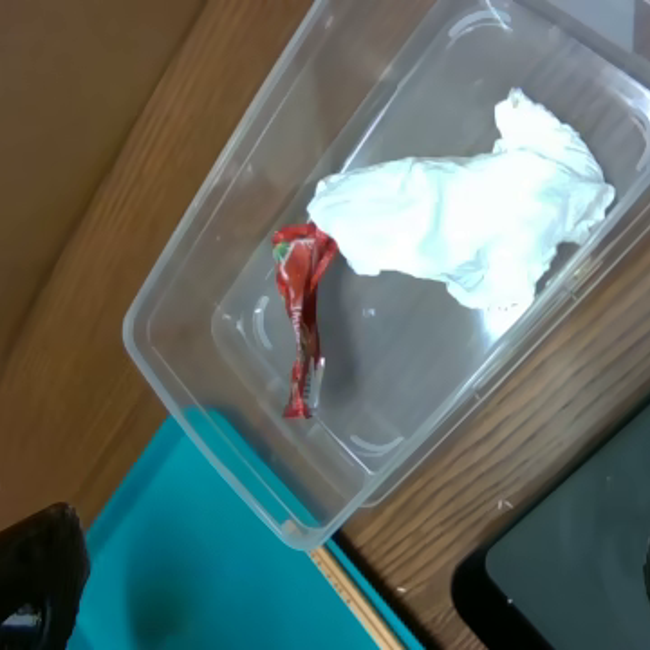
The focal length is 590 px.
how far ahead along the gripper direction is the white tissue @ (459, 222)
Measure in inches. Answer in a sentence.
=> Measured along the approach axis, the fingertips are short of the white tissue @ (459, 222) by 10.2 inches.
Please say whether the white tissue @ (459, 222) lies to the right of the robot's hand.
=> yes
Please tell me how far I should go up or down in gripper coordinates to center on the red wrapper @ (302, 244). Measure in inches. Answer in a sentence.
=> The up/down move of the end effector in its own frame that lines it up with the red wrapper @ (302, 244) is 1.8 inches down.
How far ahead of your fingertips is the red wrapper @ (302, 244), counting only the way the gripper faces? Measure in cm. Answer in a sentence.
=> To be level with the red wrapper @ (302, 244), the gripper must still advance 31.2 centimeters.
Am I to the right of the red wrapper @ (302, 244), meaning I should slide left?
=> yes
